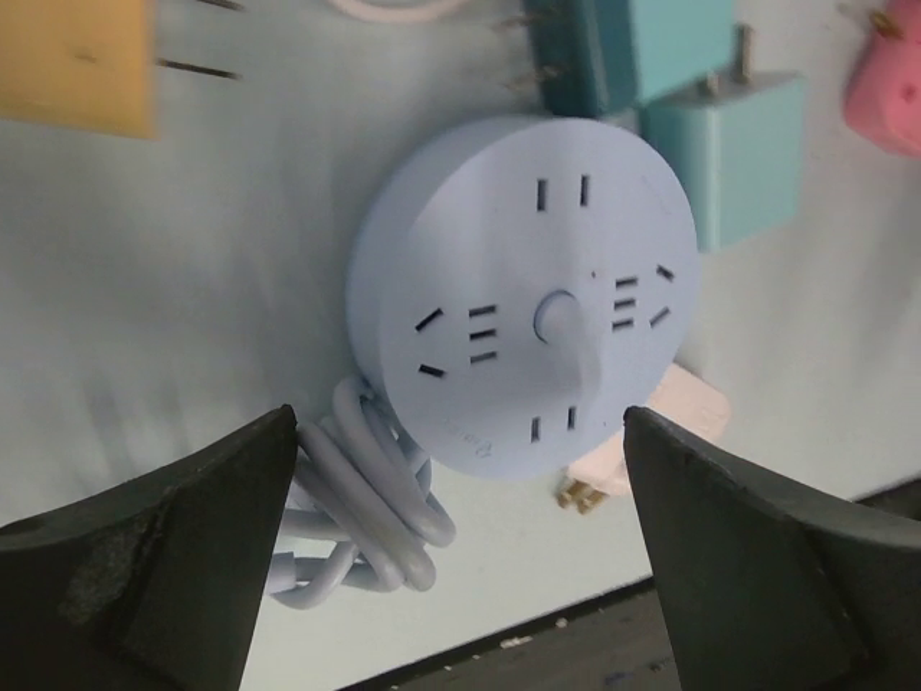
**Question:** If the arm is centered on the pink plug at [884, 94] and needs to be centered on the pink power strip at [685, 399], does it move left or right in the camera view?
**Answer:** left

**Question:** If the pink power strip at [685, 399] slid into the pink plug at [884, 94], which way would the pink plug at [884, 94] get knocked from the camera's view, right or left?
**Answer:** right

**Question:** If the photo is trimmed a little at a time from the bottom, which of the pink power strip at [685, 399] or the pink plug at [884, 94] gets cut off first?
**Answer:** the pink power strip

